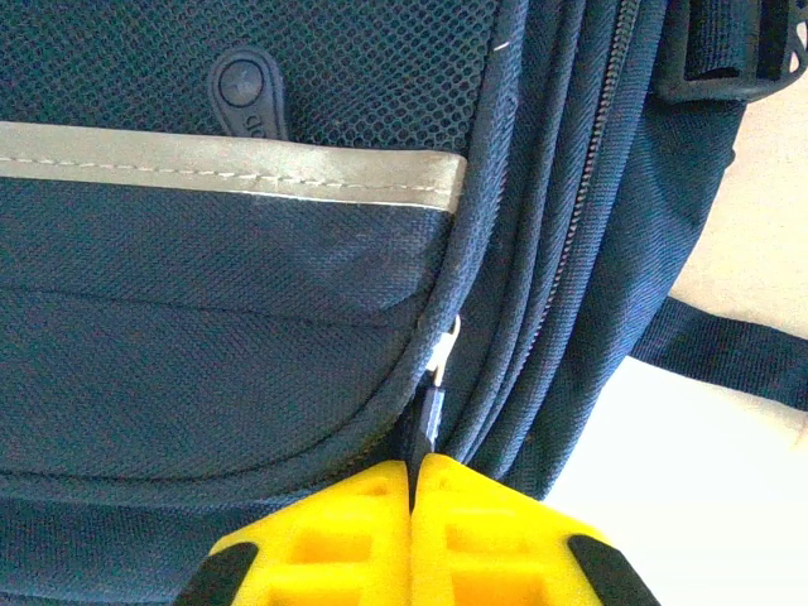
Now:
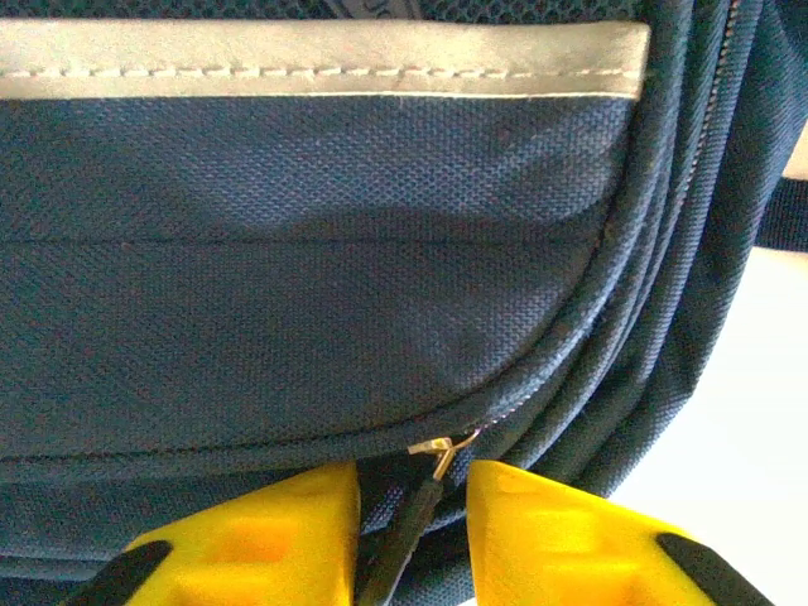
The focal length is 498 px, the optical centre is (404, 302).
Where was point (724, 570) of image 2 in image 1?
on the gripper
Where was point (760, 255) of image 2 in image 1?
[693, 386]
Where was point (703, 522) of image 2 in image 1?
out of view
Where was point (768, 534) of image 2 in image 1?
out of view
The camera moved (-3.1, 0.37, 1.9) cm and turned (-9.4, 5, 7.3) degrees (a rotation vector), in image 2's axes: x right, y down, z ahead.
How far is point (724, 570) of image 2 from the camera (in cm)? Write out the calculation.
Match in image 1: it moves with the camera, so can't triangulate
Depth ≈ 5.7 cm
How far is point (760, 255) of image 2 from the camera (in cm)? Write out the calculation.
Match in image 1: (693, 386)
Lens distortion: small
With the camera's turn undone = (693, 386) rotated by (9.4, -5, -7.3) degrees = (638, 269)
Parallax in x = 638 - 760 = -122 px
Pixels from centre = 638 - 404 = 234 px
Depth = (focal length * move right - pixels from centre * move ahead) / parallax = (498 * (-3.1) - 234 * 1.9) / (-122) = (-1543.8 - 444.6) / (-122) = -1988.4 / (-122) = 16.3 cm
